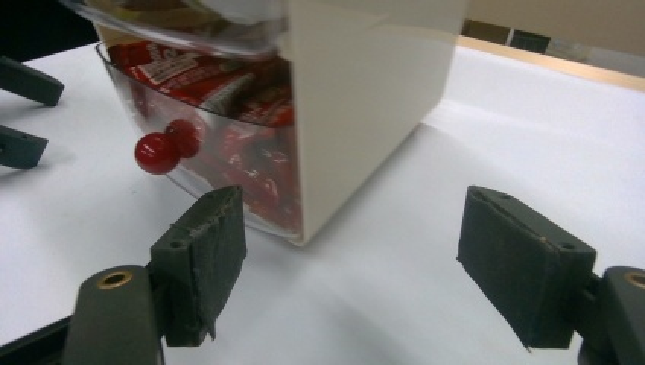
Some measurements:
Q: So which is further, point (64,177) or point (28,282)?
A: Point (64,177)
Q: Estimate, in the real 3D scene, the distance from point (64,177) to the red ball handle at pixel (155,152).
A: 4.8 inches
Q: If you measured straight from point (28,282) to point (385,338) with a ruler, what would you get?
A: 6.6 inches
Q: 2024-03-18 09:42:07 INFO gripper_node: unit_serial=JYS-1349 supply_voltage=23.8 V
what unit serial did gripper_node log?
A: The logged unit serial is JYS-1349.
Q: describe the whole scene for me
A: A pale box-shaped unit with clear curved drawer fronts sits on a white surface, with red packets visible inside the lower drawer. Dark gripper jaws stand open in the foreground, and two more dark finger-like parts poke in from the left edge.
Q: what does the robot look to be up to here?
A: It looks to be working with a small drawer unit, possibly about to open or close a drawer, though one frame doesn't settle it.
Q: How far do you reckon point (279,225) is from point (642,196)?
A: 8.4 inches
